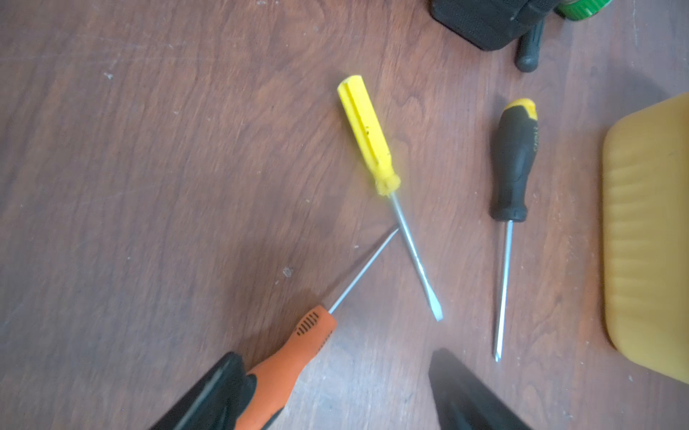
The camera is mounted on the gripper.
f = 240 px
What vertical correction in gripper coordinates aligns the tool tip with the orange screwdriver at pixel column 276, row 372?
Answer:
down 3.0 cm
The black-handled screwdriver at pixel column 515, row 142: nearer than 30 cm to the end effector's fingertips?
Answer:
yes
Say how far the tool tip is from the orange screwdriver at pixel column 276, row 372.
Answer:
approx. 4.6 cm
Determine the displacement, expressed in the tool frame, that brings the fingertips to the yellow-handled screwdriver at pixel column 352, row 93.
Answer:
right 0.8 cm; up 8.6 cm; forward 9.7 cm
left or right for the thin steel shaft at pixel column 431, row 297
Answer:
right
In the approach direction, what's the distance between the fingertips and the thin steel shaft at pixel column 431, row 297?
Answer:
approx. 6.6 cm
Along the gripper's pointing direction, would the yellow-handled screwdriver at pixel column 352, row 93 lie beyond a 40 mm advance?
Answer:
yes
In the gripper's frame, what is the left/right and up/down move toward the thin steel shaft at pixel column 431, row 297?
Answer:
right 6.5 cm; down 3.5 cm
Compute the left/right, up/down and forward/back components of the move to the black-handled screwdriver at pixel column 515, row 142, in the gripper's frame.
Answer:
right 13.0 cm; up 5.6 cm; forward 12.1 cm
